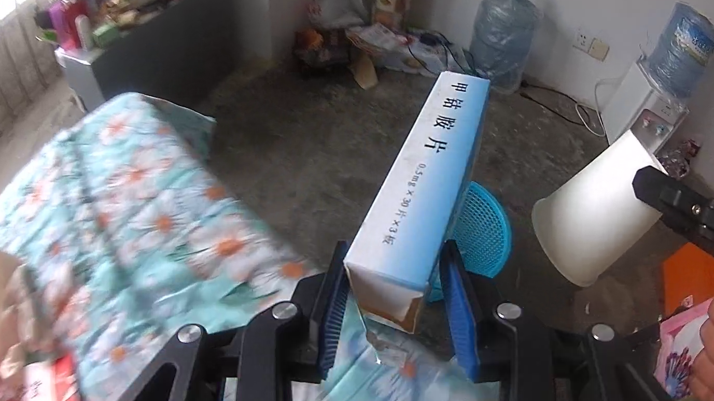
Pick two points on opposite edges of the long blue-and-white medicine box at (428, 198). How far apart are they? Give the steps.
Real size ≈ 2.9 cm
Endpoints: (384, 181), (459, 210)
Size in pixels = √((459 − 384)² + (210 − 181)²) = 80 px
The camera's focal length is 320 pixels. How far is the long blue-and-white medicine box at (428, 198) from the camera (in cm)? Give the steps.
Distance = focal length × real size / size in pixels = 320 × 2.9 / 80 = 11.6 cm
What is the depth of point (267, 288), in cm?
20.4
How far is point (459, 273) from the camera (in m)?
0.091
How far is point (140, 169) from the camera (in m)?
0.242
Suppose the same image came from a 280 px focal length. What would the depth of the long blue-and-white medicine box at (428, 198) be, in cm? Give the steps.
Distance = focal length × real size / size in pixels = 280 × 2.9 / 80 = 10.2 cm
